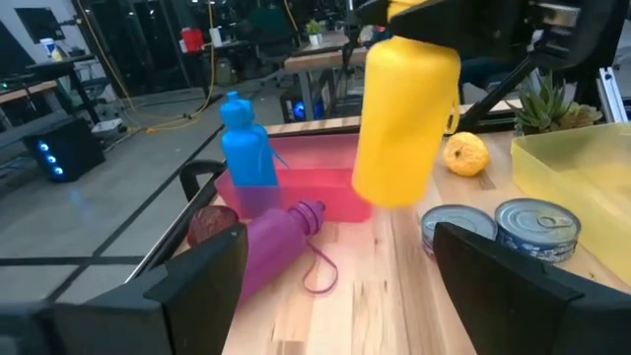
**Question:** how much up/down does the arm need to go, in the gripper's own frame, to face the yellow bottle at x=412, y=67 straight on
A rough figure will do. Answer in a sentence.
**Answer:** That's 0.05 m up, gripper frame.

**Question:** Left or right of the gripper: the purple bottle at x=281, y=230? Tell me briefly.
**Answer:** Looks like left.

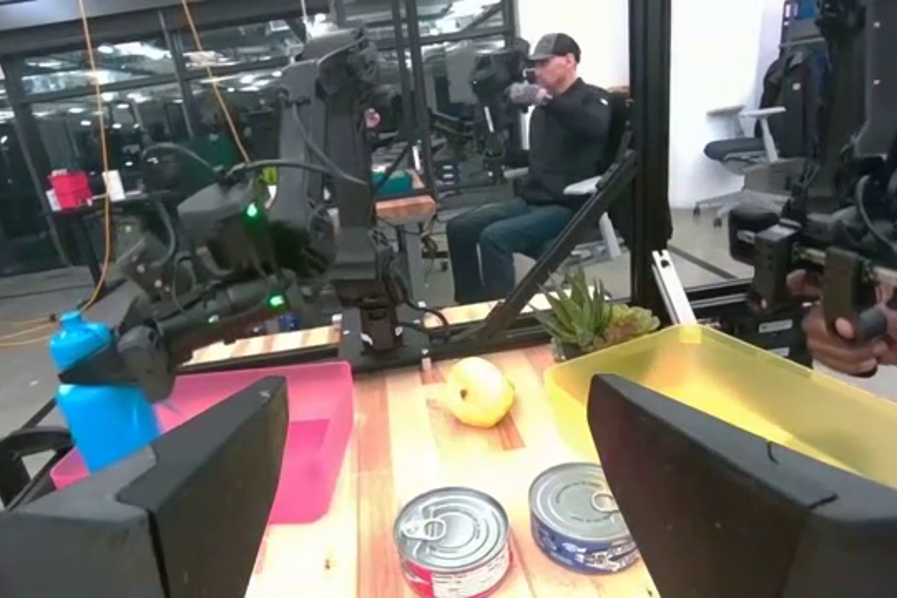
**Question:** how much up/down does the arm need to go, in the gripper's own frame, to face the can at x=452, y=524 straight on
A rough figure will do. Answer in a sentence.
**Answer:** That's 0.24 m down, gripper frame.

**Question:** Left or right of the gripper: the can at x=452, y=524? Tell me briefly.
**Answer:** Looks like right.

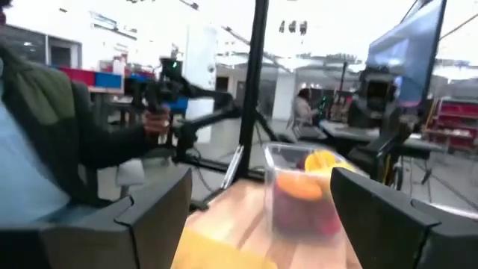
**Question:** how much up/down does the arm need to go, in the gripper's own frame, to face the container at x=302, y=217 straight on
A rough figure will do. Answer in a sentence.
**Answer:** That's 0.24 m down, gripper frame.

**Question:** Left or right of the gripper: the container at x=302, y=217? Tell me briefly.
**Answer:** Looks like right.

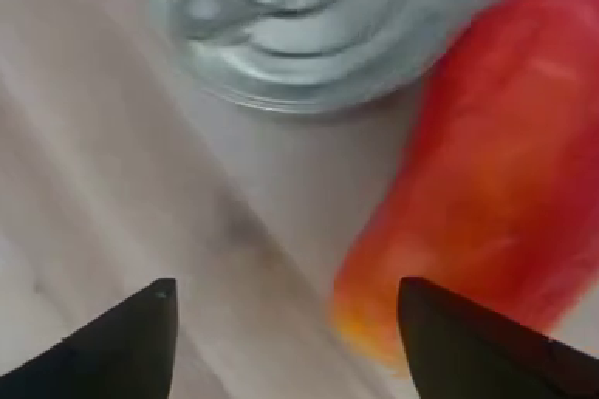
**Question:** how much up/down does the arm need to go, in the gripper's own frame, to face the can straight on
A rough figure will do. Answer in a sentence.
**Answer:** That's 0.06 m up, gripper frame.

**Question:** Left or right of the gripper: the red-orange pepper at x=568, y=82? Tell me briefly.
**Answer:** Looks like right.

